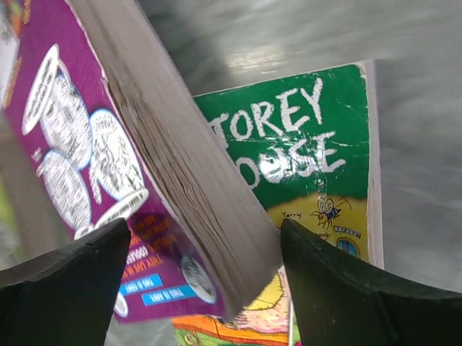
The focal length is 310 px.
Q: To widen the gap between the purple book @ column 74, row 158 and the green book @ column 312, row 142 by nudging only the green book @ column 312, row 142, which side of the green book @ column 312, row 142 do you touch, right or left, in the camera's view?
A: left
Q: If a strip of tape covers one side edge of the picture far enough to hide the green book @ column 312, row 142 but not the purple book @ column 74, row 158, which edge is it on: right or left?
A: right
